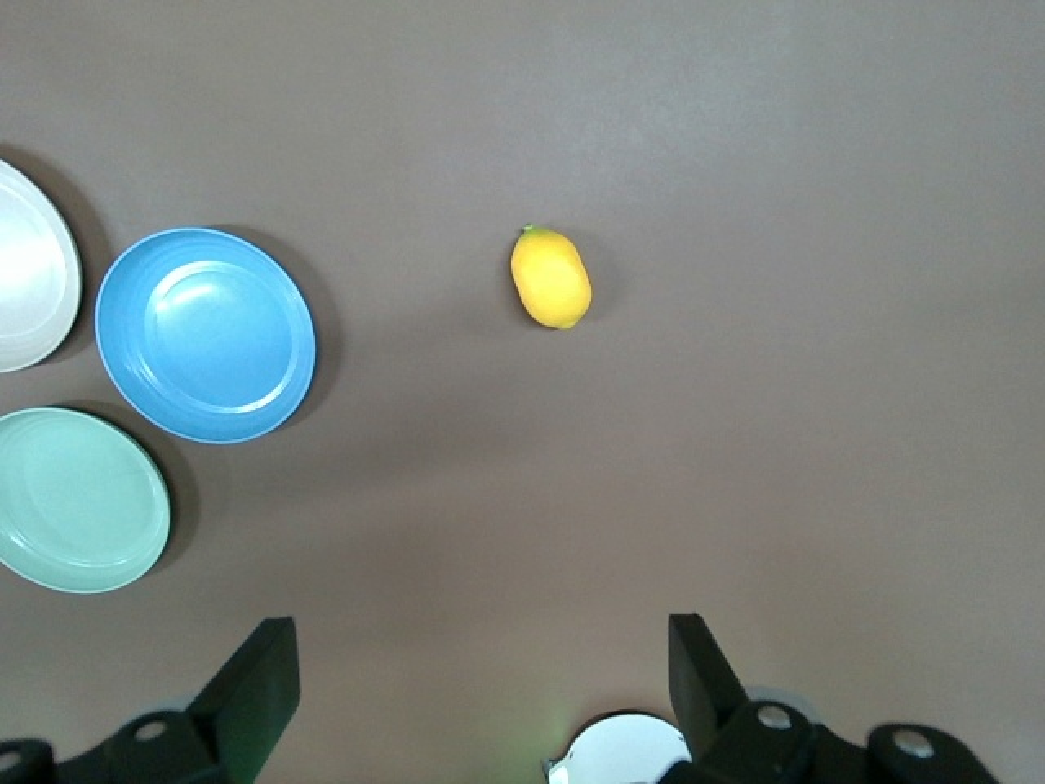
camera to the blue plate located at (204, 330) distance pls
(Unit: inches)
I'd estimate 22.7 in.
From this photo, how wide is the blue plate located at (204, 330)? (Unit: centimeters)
roughly 20.1 cm
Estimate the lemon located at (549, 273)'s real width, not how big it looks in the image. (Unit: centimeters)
Probably around 5.5 cm.
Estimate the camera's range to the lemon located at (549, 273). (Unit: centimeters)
It's about 49.9 cm away.
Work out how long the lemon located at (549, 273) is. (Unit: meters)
0.090 m end to end.
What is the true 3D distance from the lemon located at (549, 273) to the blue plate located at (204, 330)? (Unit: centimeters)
approx 32.4 cm
